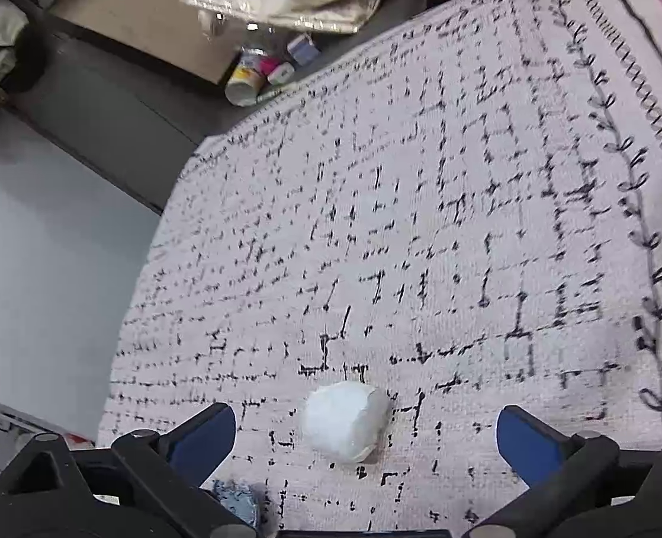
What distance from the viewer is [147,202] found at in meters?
1.66

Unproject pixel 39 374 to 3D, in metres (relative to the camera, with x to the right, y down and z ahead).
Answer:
(-0.954, 0.317, 1.182)

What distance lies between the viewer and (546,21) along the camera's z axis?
0.30 m

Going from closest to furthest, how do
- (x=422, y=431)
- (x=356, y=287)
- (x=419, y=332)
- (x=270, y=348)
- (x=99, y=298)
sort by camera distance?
1. (x=422, y=431)
2. (x=419, y=332)
3. (x=356, y=287)
4. (x=270, y=348)
5. (x=99, y=298)

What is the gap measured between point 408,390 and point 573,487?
16.8 centimetres

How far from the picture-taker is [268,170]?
1.610 feet

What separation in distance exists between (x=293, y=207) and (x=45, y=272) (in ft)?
4.18

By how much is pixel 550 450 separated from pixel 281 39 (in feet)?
2.55

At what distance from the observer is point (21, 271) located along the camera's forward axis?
120.7 cm

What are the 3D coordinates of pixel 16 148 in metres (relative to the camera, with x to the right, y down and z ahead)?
(-1.135, -0.451, 1.251)

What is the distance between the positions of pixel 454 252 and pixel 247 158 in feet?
1.21

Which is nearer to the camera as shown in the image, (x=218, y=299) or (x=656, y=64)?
(x=656, y=64)

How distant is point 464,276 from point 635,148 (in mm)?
127

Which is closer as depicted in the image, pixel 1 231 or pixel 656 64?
pixel 656 64

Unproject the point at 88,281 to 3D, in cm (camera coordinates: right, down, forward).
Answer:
(-86.5, 3.1, 140.8)

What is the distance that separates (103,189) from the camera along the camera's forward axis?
5.024 ft

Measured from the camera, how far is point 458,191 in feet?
0.91

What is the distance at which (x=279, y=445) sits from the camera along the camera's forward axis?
10.98 inches

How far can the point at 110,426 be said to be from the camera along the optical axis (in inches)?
18.88

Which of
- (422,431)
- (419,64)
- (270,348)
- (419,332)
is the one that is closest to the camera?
(422,431)

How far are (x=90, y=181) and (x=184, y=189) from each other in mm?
1117

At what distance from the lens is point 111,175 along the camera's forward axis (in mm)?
1540

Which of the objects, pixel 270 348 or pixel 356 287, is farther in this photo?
pixel 270 348
